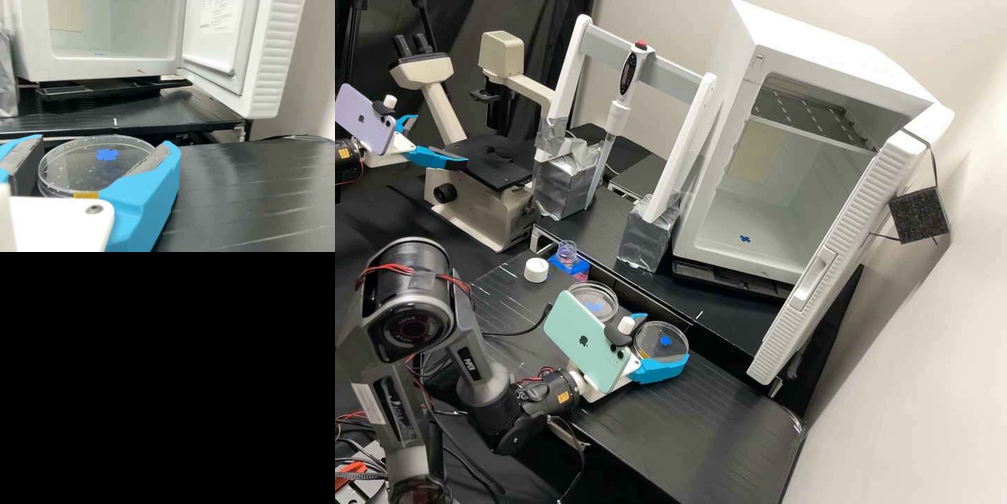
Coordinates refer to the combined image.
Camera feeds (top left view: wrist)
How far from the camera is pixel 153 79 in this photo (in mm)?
526

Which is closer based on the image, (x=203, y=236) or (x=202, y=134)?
(x=203, y=236)

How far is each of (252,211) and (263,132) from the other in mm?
285

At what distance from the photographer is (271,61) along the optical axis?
0.727ft

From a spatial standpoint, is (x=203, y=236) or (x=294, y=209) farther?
(x=294, y=209)

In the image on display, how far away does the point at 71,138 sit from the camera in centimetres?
28.4

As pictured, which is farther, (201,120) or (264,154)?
(201,120)

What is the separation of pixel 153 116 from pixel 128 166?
0.538ft

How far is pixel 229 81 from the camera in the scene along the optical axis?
272mm

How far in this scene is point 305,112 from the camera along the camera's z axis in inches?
13.07

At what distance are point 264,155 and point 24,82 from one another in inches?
17.98

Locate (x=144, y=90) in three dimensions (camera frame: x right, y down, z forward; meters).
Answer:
(-0.047, -0.067, 0.432)

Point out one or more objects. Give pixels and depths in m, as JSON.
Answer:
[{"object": "dish", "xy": [54, 193], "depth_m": 0.156}, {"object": "lid", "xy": [79, 166], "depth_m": 0.180}]

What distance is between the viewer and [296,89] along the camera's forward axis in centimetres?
34.5

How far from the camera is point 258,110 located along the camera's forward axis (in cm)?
23.6

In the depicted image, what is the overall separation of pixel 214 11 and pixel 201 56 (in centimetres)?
7.4

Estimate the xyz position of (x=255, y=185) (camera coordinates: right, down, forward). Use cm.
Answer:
(6.8, 4.7, 18.1)

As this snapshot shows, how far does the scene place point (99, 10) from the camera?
0.630 metres
